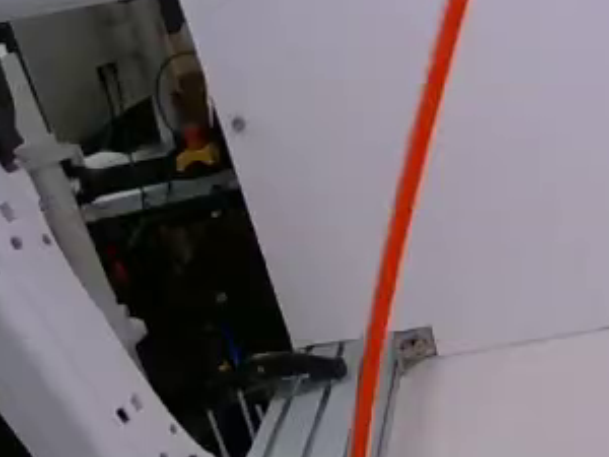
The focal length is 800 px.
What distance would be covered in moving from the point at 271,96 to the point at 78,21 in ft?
3.744

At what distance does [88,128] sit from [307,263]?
1066mm

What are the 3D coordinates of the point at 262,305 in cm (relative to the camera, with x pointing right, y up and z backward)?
(-9.4, -17.7, -182.5)

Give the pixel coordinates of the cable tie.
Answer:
(413,193)

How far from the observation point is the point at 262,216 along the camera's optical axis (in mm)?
852

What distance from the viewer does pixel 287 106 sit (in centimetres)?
80.4

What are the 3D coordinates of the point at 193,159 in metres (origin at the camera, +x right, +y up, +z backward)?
(-0.241, 0.150, -1.784)

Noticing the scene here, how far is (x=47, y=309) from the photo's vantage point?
35.6 centimetres

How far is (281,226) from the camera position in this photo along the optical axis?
2.792ft

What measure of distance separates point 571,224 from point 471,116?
147 millimetres

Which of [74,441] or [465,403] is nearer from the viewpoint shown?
[74,441]

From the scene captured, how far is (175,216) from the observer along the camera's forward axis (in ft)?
6.096

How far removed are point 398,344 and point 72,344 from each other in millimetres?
537

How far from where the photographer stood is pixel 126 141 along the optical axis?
191.0cm

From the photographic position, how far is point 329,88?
79.0 cm

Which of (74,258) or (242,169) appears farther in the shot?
(74,258)

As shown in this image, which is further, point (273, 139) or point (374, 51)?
point (273, 139)

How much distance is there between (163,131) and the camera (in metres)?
1.881
